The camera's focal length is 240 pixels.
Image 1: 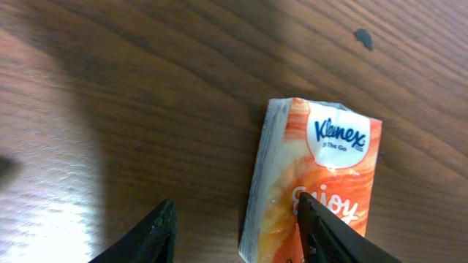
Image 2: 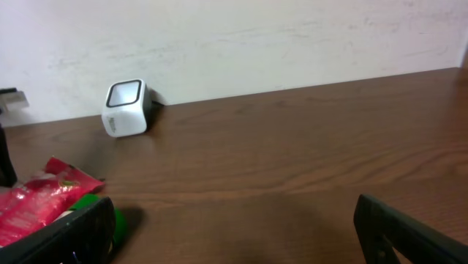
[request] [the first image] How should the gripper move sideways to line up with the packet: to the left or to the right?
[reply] right
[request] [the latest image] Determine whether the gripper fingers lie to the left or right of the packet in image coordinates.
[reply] right
